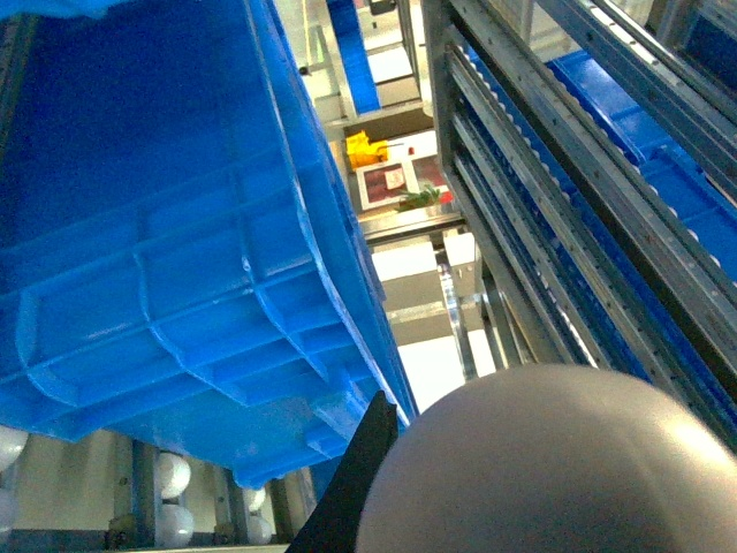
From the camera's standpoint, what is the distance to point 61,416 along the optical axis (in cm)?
22.9

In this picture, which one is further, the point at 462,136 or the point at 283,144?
the point at 462,136

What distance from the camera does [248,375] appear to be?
23.1cm

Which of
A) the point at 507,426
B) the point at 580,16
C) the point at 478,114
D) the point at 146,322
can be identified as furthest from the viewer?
the point at 478,114

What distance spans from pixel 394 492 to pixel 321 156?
588mm

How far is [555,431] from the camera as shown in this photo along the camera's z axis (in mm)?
70

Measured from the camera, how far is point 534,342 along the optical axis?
952mm

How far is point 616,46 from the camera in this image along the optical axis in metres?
0.48

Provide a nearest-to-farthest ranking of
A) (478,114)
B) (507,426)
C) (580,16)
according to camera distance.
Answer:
(507,426), (580,16), (478,114)

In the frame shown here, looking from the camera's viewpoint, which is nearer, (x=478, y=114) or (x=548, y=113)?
(x=548, y=113)

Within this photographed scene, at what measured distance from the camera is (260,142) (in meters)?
0.23

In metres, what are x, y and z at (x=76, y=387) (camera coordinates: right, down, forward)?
(-0.144, 0.047, 0.218)

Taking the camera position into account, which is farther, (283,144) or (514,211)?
(514,211)

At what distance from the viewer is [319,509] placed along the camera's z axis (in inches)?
3.19

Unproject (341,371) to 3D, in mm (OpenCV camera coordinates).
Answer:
(-22, 45, 255)

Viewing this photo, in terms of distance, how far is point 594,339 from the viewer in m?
0.78

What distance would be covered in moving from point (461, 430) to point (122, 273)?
0.18 metres

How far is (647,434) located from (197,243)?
188mm

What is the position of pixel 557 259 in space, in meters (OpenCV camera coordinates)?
(0.313, -0.052, 0.824)

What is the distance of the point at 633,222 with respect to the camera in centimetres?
52.9

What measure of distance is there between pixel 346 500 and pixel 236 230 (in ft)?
0.49

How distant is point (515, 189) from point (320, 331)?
0.77 m

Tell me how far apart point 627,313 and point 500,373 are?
0.64 metres
